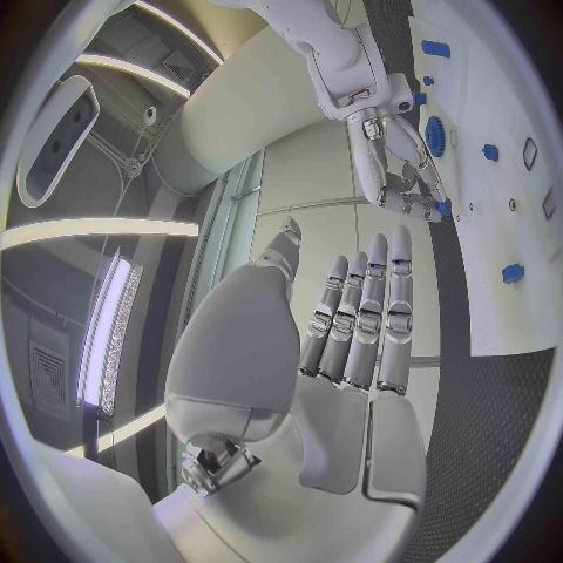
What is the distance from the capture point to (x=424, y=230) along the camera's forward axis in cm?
75.7

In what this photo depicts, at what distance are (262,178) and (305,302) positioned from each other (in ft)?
3.549

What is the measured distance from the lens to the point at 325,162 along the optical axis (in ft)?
3.714

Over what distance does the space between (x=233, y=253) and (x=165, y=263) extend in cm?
81.9

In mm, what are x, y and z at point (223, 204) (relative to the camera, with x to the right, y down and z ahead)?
(-769, -800, 1845)

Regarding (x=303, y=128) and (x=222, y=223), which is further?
(x=222, y=223)

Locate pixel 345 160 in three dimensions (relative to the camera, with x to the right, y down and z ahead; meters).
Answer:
(0.481, -0.772, 1.050)

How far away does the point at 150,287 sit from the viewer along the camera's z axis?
1396 mm

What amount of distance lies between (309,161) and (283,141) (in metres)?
0.465

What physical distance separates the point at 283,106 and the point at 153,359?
2.364 metres

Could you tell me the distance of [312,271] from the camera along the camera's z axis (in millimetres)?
1039

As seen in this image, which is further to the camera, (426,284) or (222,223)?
(222,223)

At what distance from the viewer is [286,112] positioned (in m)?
0.974

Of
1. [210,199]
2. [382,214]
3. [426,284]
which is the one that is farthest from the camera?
[210,199]

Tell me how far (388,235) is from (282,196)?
2.873 ft

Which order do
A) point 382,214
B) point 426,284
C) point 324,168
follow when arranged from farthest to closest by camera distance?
1. point 324,168
2. point 382,214
3. point 426,284

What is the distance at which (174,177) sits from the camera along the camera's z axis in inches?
52.66

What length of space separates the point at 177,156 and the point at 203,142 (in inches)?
12.77

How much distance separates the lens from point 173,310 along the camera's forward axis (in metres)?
1.484

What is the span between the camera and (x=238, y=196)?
1.964 m

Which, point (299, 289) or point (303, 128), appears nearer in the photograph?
point (299, 289)

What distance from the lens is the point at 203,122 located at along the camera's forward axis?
3.294ft

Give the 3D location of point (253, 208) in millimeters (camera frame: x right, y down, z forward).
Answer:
(-352, -704, 1765)
